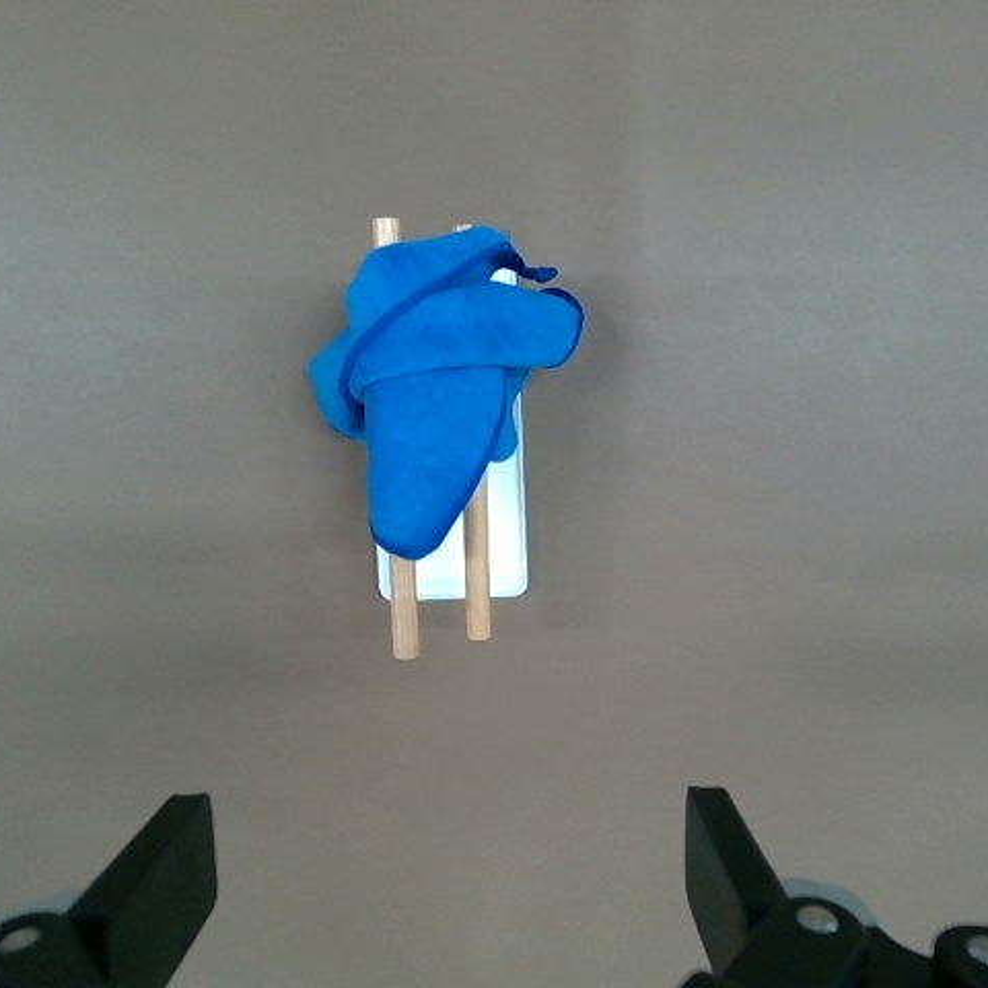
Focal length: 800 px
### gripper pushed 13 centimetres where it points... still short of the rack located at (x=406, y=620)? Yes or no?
yes

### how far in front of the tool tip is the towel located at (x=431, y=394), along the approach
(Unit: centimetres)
approximately 26.9 centimetres

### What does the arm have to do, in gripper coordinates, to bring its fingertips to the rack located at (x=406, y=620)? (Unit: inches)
left 1.8 inches; down 1.1 inches; forward 11.1 inches

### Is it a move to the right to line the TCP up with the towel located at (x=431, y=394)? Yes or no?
no

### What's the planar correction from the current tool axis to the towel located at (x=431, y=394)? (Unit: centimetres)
left 2.9 centimetres; up 9.7 centimetres

